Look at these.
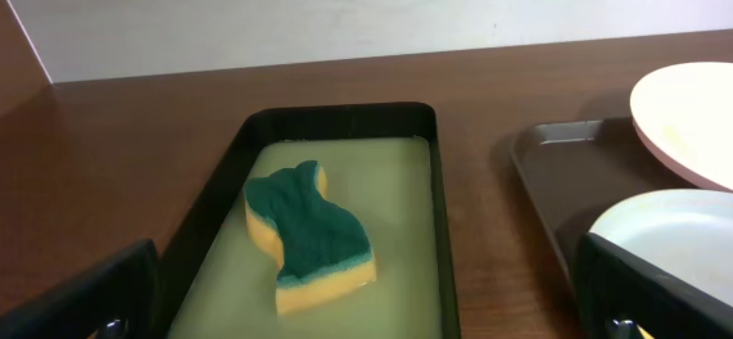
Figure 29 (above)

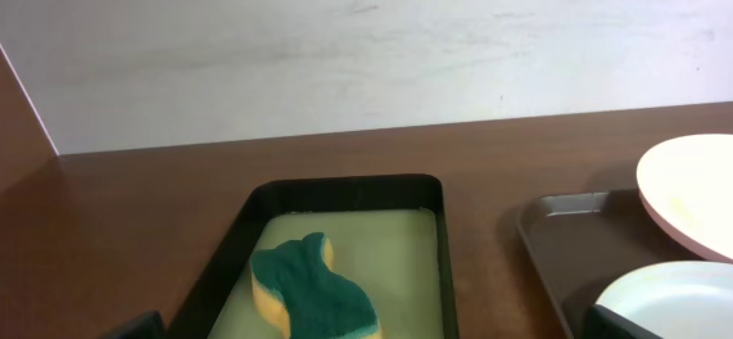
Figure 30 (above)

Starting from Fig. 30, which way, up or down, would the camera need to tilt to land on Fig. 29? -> Down.
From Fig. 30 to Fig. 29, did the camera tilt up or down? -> Down.
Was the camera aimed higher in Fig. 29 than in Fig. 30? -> No.
